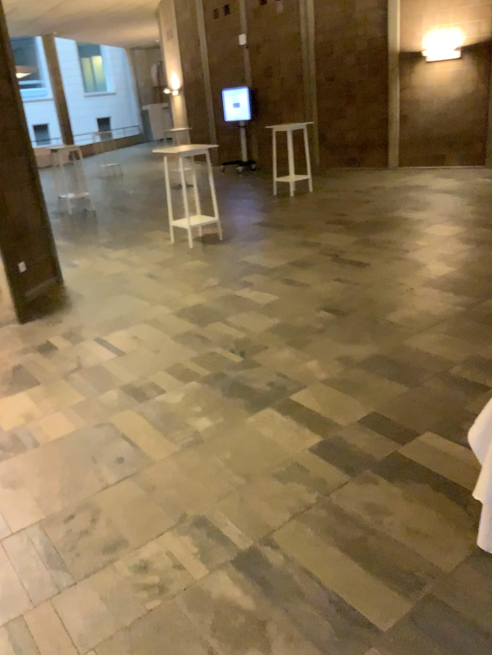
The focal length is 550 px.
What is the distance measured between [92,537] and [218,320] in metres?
2.38

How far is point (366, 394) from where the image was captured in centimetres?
319

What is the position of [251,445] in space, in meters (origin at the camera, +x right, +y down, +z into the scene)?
(0.03, 0.64, 2.83)

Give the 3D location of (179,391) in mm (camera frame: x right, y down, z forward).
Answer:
(-407, 442, 3418)

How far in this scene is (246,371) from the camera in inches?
141

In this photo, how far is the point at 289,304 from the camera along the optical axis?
464cm

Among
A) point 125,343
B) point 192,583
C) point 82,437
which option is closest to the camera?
point 192,583

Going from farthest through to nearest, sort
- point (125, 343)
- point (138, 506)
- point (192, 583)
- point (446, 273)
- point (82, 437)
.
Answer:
point (446, 273), point (125, 343), point (82, 437), point (138, 506), point (192, 583)

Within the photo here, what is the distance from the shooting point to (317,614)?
6.14 ft

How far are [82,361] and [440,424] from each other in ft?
8.13

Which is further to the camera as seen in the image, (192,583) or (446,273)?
(446,273)

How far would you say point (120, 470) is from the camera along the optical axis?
8.93 ft

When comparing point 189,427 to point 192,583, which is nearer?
point 192,583

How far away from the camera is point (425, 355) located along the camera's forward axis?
3555 millimetres

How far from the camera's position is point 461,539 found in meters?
2.11

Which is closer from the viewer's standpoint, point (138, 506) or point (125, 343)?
point (138, 506)

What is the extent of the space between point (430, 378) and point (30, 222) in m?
3.67

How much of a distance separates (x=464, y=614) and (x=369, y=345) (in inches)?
83.2

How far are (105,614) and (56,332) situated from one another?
2.96 m

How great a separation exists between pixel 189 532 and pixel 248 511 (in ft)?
0.87

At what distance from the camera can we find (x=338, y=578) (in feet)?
6.56

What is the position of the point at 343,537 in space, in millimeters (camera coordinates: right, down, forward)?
(390, 860, 2180)

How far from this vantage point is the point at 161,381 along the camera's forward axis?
356cm
